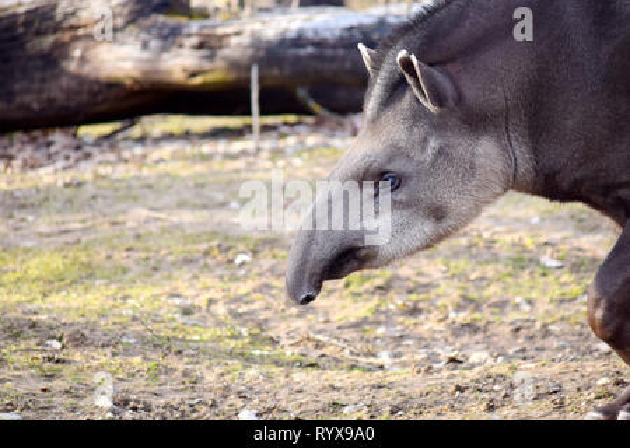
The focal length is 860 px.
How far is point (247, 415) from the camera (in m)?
4.324
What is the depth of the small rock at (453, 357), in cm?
537.5
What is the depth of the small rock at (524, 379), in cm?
464.1
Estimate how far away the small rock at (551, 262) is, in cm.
700.0
